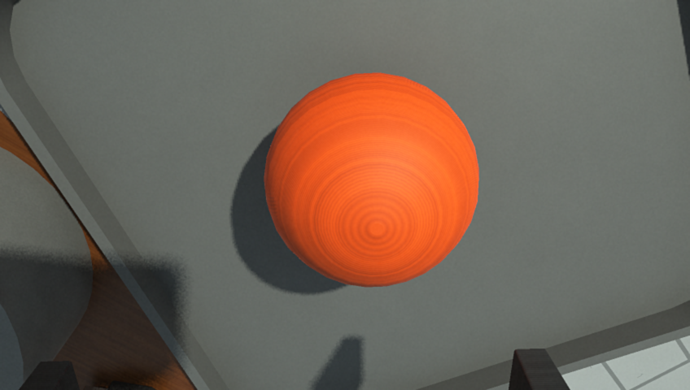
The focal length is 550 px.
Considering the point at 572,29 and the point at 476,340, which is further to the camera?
the point at 476,340

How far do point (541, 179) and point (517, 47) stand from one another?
0.147ft

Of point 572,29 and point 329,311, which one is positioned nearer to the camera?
point 572,29

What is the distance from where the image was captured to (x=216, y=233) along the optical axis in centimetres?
19.0

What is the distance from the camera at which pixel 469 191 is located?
5.26 inches

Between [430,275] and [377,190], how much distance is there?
0.084m

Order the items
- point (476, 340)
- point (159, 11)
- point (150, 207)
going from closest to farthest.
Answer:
point (159, 11)
point (150, 207)
point (476, 340)

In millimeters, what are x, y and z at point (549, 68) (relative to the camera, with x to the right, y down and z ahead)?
(62, -38, 167)

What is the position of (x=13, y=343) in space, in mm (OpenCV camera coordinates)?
(-92, 41, 153)

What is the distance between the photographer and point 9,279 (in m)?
0.153

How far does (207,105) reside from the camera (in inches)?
6.74

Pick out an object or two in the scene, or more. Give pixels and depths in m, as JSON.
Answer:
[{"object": "ball", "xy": [371, 179], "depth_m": 0.122}, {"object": "tray", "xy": [211, 110], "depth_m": 0.172}]

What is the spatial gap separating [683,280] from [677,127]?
0.060 m

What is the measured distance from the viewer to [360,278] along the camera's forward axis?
0.136 m

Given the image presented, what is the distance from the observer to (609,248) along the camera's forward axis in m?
0.193

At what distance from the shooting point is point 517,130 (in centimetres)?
17.5

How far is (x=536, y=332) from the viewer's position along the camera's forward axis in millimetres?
208

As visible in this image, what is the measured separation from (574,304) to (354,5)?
0.435 feet
